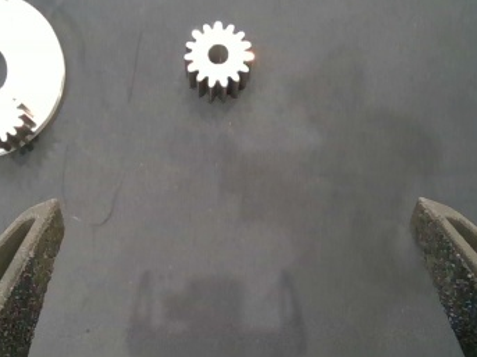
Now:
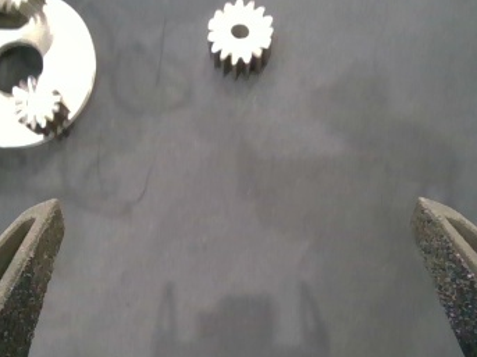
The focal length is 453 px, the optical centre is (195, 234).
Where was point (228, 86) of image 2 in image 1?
[204, 109]
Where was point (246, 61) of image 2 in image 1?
[223, 85]
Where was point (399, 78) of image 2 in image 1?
[378, 111]
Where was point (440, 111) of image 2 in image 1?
[416, 148]
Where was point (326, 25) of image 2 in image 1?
[307, 50]
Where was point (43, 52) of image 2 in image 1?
[8, 57]
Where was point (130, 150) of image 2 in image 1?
[97, 169]
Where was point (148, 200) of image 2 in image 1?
[114, 223]
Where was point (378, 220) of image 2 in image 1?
[348, 256]
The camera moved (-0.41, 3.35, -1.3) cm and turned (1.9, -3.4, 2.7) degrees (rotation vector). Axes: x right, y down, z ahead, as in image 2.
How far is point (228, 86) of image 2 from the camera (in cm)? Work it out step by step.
Same point in image 1: (204, 109)
Lens distortion: small
With the camera's turn undone = (204, 109) rotated by (-1.9, 3.4, -2.7) degrees = (225, 124)
Disparity in y = 124 - 86 = 38 px
Pixels from centre = 124 - 234 = -110 px
Depth = (focal length · move down - pixels from centre · move ahead) / disparity = (453 · 3.35 - (-110) · (-1.3)) / 38 = (1517.55 - 143) / 38 = 1374.55 / 38 = 36.2 cm
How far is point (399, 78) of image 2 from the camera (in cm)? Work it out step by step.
Same point in image 1: (378, 111)
Lens distortion: small
With the camera's turn undone = (378, 111) rotated by (-1.9, 3.4, -2.7) degrees = (402, 115)
Disparity in y = 115 - 78 = 37 px
Pixels from centre = 115 - 234 = -119 px
Depth = (focal length · move down - pixels from centre · move ahead) / disparity = (453 · 3.35 - (-119) · (-1.3)) / 37 = (1517.55 - 154.7) / 37 = 1362.85 / 37 = 36.8 cm
